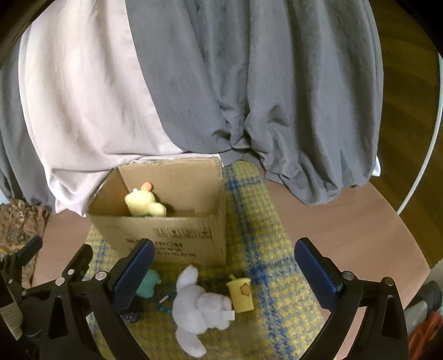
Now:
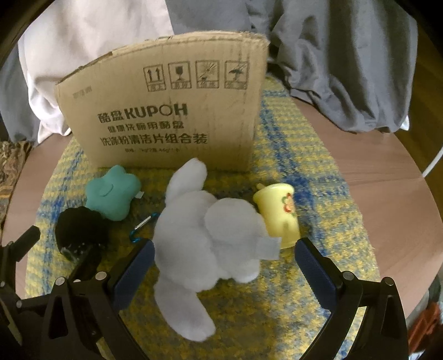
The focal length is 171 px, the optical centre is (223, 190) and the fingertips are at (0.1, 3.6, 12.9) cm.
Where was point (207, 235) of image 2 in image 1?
[199, 311]
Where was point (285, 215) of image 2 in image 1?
[242, 296]
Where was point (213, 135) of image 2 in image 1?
[199, 254]
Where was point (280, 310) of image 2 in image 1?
[245, 344]
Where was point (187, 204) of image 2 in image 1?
[188, 295]
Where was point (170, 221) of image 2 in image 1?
[180, 303]
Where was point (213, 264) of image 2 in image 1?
[204, 323]
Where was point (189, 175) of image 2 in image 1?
[188, 276]
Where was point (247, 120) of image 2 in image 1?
[216, 249]
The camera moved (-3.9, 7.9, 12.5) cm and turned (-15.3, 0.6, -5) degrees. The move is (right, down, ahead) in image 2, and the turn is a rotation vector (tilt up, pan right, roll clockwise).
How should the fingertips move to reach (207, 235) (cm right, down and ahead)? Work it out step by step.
Same point in image 1: (199, 311)
Lens distortion: too large to triangulate
Depth by eye ≈ 11.1 cm
Right of the camera = (x - centre x) × depth / focal length = (207 - 223) × 11.1 / 171 = -1.0 cm
Down from the camera = (y - centre y) × depth / focal length = (235 - 190) × 11.1 / 171 = 2.9 cm
Offset = (right, down, depth) - fingertips = (-1.0, 2.9, 11.1) - (0.1, 3.6, 12.9) = (-1.1, -0.7, -1.8) cm
Would the fingertips close on that exact spot? maybe
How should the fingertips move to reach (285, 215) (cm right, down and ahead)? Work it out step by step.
Same point in image 1: (242, 296)
Lens distortion: large, but it mostly cancels out here
Corrected for the turn = (242, 296) rotated by (15.3, -0.6, 5) degrees = (232, 242)
Disparity in x = 232 - 285 = -53 px
Pixels from centre = 232 - 223 = 9 px
Depth = (focal length × move right - pixels from centre × move ahead) / disparity = (171 × (-3.9) - 9 × 12.5) / (-53) = (-666.9 - 112.5) / (-53) = -779.4 / (-53) = 14.7 cm
Right of the camera ≈ 5.6 cm
Down from the camera ≈ 2.3 cm
Offset = (right, down, depth) - fingertips = (5.6, 2.3, 14.7) - (0.1, 3.6, 12.9) = (5.5, -1.3, 1.8) cm
Would the fingertips close on that exact spot? no
